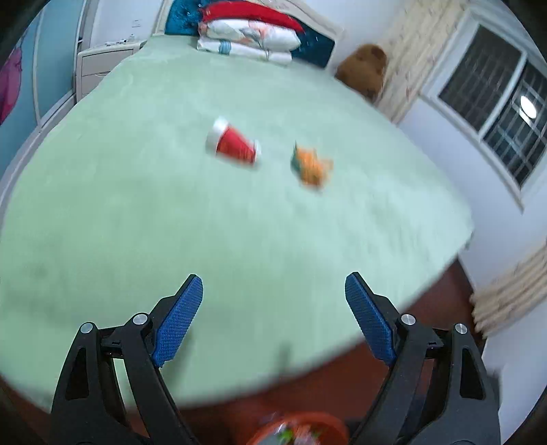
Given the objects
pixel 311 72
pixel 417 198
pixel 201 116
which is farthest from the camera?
pixel 311 72

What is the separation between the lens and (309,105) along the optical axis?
612 millimetres

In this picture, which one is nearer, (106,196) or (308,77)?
(106,196)

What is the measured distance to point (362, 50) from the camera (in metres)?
1.601

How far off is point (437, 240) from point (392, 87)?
2164 millimetres

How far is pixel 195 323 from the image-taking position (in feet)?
0.476

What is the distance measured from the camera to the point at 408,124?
1694 millimetres

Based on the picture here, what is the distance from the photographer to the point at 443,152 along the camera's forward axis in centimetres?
143.2

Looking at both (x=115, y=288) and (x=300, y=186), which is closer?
(x=115, y=288)

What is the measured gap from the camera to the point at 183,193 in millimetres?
201

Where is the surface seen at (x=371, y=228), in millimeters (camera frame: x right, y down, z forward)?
(140, 9, 286)

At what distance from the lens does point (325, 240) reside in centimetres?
23.8

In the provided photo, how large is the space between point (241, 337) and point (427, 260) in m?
0.331

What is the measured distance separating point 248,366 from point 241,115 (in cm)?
41.0

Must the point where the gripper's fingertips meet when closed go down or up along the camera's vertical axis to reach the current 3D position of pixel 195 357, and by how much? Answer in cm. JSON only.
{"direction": "down", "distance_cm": 7.1}

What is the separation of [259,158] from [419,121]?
2166mm

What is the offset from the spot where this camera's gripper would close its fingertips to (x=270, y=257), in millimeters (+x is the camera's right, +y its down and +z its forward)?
(-4, -2, 68)

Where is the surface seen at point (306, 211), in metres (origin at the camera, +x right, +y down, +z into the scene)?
(0.038, -0.014, 0.256)

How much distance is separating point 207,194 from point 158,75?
512 millimetres

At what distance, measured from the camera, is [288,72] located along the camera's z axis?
3.415ft

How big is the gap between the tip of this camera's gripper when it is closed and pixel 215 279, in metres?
0.062

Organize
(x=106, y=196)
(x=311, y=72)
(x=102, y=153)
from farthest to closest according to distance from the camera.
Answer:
(x=311, y=72)
(x=102, y=153)
(x=106, y=196)

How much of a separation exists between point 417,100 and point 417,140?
45.5cm

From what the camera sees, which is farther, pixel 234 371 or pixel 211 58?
pixel 211 58

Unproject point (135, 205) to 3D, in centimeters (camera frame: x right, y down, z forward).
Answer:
(-13.4, -1.6, 16.9)

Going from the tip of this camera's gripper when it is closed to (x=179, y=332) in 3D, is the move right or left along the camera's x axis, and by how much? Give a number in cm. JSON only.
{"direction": "left", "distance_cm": 4.2}

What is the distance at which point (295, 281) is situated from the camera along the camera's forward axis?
0.635ft
